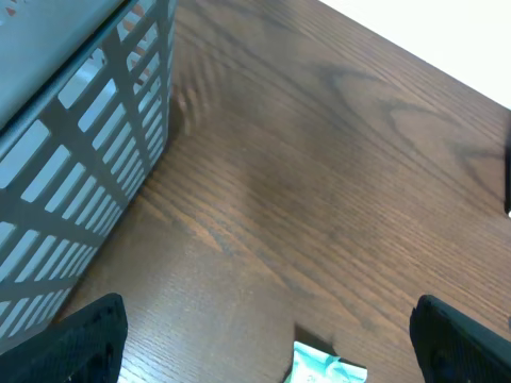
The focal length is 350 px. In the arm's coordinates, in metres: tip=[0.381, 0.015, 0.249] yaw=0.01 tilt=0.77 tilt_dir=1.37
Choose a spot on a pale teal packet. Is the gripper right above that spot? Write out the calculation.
Pale teal packet: at (319, 367)
Going straight down, the gripper lands at: (213, 301)
Offset right in the picture ≈ 0.096 m
Offset up in the picture ≈ -0.057 m
Picture right, in the arm's axes = (cos(yaw), sin(yaw)) = (cos(0.01), sin(0.01)) = (1.000, 0.010)
Picture up, in the arm's axes = (-sin(yaw), cos(yaw)) = (-0.010, 1.000)
Move = offset right × picture right + offset up × picture up = 0.096 × (1.000, 0.010) + (-0.057) × (-0.010, 1.000) = (0.097, -0.056) m
Target = tip + move = (0.381, 0.015) + (0.097, -0.056) = (0.478, -0.041) m
Distance to move = √(0.097² + (-0.056)²) = 0.112 m
Lined up (within 0.02 m)? 0.112 ≥ 0.02, so no
